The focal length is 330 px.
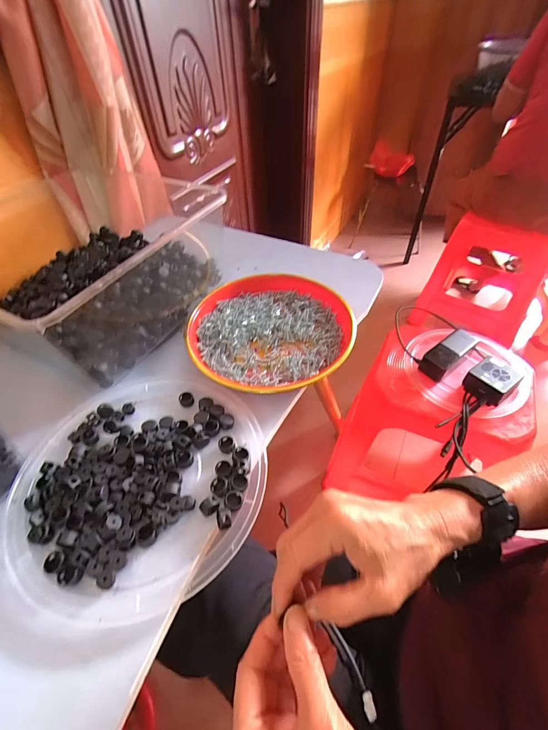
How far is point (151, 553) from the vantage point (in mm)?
285

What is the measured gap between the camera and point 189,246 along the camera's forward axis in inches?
20.57

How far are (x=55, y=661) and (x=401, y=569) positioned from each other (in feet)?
0.834

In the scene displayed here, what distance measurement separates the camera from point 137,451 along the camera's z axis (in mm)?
331

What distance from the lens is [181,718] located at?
0.672 m

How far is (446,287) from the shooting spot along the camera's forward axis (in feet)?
5.391

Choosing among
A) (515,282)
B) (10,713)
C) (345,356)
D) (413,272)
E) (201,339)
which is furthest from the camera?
(413,272)

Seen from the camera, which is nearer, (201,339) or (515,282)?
(201,339)

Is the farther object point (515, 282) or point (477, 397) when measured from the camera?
point (515, 282)

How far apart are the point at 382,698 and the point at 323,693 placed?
0.173 meters

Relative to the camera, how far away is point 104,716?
215 mm

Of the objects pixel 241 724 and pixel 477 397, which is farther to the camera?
pixel 477 397

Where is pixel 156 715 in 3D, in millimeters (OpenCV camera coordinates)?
(-241, 721, 667)

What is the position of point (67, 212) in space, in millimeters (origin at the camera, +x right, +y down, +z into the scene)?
(-336, -249, 529)

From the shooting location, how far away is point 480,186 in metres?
1.157

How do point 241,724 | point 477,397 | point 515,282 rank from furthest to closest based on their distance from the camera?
point 515,282
point 477,397
point 241,724

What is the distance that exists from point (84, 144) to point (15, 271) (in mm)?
222

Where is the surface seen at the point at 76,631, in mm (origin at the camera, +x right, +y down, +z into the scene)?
(-146, 197, 240)

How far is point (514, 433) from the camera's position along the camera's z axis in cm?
59.8

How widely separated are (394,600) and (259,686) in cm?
9.3

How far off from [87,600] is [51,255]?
0.509 m

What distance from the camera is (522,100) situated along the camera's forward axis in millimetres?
1072

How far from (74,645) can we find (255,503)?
0.163 m
